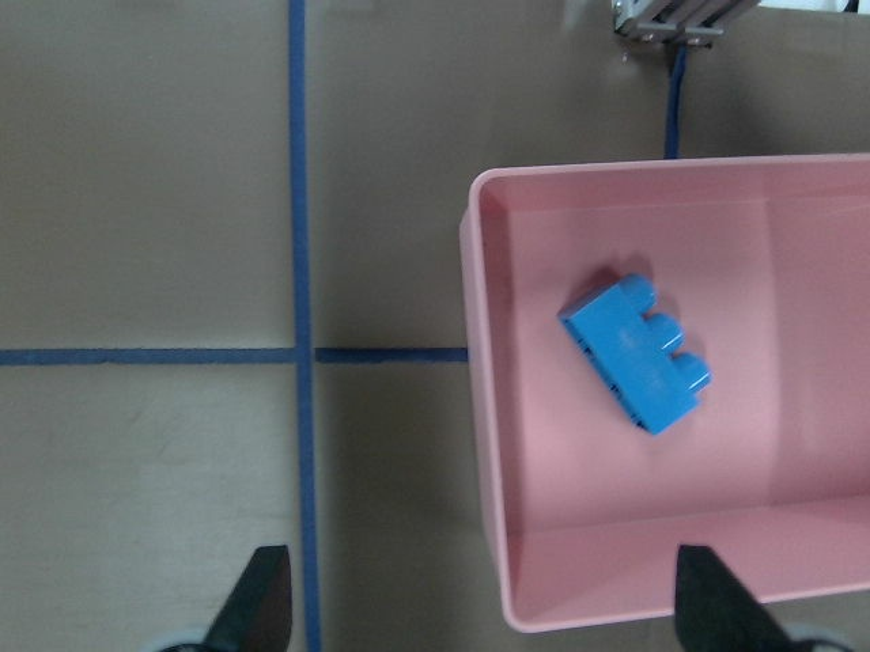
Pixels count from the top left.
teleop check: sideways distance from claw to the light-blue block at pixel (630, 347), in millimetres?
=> Right: 105 millimetres
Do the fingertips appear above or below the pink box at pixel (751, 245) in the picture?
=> Below
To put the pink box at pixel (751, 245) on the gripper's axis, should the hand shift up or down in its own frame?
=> Up
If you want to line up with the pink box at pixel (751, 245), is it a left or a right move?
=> Right
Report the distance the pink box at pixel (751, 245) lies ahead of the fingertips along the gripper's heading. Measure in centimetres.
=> About 28.6 centimetres
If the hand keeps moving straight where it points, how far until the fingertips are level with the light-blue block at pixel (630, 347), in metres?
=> About 0.238 metres
